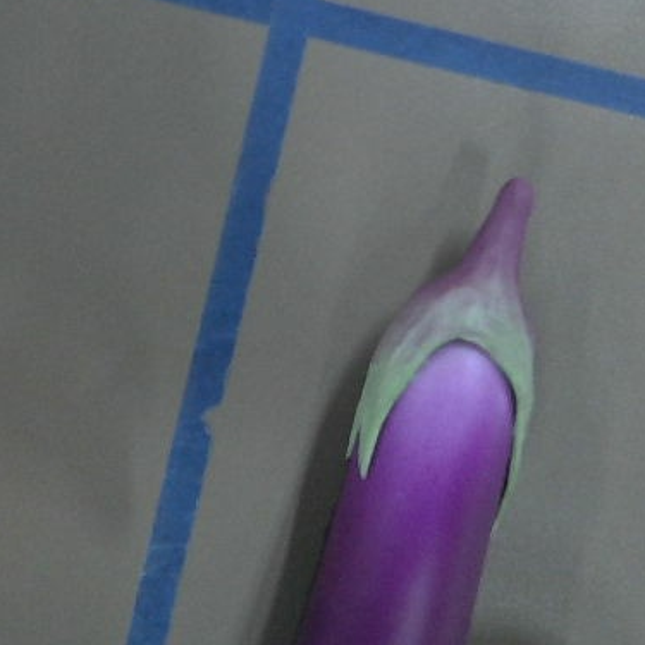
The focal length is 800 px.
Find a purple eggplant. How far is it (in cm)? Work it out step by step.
Position in the image: (446, 399)
Edge pixels: (353, 427), (514, 472)
Apparent span = √((514 − 353)² + (472 − 427)²) = 167 px
Actual span ≈ 3.9 cm
Distance = focal length × actual span / apparent span = 800 × 3.9 / 167 = 18.7 cm
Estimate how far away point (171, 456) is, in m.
0.20
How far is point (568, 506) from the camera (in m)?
0.21
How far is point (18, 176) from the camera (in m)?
0.20
